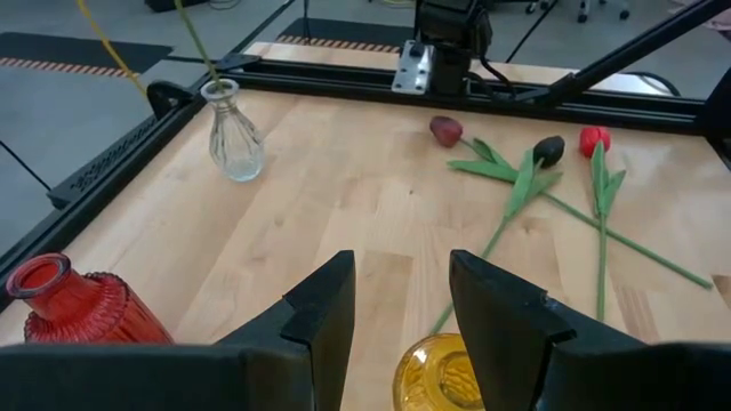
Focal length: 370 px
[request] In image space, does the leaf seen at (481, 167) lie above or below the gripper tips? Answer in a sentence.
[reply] In the picture, the leaf seen at (481, 167) is above the gripper tips.
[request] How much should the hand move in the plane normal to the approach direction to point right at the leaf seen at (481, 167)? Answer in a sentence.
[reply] It's 12.6 centimeters to the right and 5.1 centimeters down in the gripper's frame.
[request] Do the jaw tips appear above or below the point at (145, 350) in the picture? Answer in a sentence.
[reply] In the picture, the jaw tips are above the point at (145, 350).
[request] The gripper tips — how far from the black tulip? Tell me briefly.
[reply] 40.3 centimeters, roughly.
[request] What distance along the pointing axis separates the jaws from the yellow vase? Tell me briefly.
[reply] 5.1 centimeters from the fingertips.
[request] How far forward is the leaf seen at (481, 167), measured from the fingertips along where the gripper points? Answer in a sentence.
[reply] That'd be 34.7 centimeters.
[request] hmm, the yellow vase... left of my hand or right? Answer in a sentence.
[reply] The answer is right.
